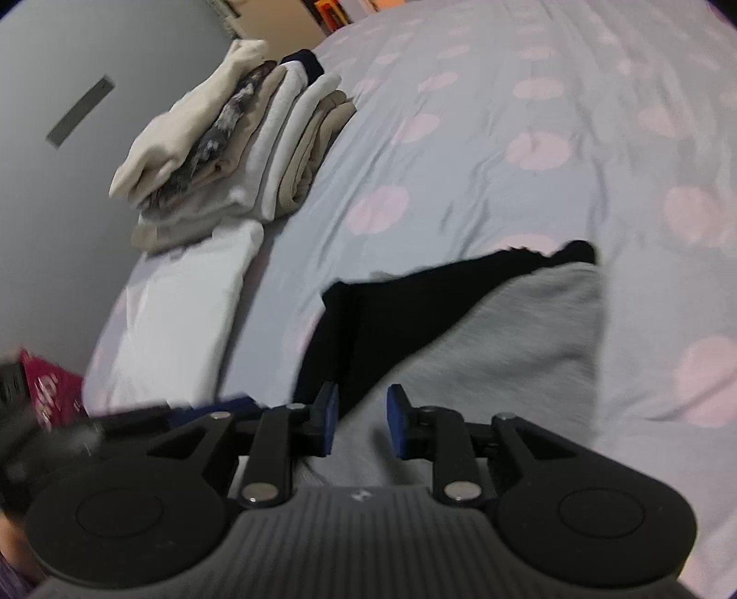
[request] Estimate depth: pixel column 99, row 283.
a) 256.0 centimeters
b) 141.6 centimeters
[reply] b
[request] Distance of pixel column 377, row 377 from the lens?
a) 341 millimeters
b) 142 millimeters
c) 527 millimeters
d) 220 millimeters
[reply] d
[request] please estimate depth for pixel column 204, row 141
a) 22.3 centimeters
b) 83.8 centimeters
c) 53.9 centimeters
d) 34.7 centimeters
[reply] d
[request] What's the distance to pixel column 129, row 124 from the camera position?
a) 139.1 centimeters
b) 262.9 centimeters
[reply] a
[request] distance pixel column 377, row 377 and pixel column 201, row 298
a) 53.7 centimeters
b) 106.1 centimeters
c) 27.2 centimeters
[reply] c
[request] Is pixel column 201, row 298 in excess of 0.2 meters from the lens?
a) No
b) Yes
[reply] b
